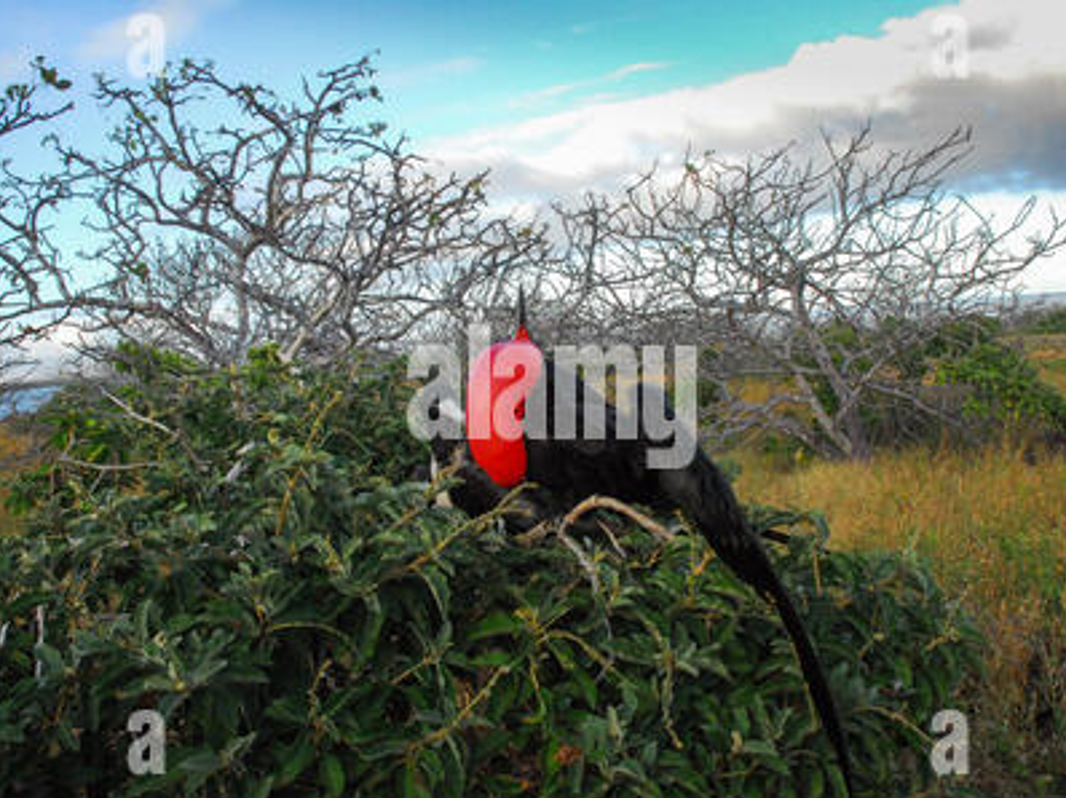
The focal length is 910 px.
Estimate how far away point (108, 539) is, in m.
1.027
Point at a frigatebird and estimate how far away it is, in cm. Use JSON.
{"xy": [609, 475], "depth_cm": 128.7}
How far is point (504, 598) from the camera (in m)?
1.069
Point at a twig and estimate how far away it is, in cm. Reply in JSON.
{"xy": [614, 507], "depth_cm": 108.8}
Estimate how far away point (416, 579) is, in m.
1.015
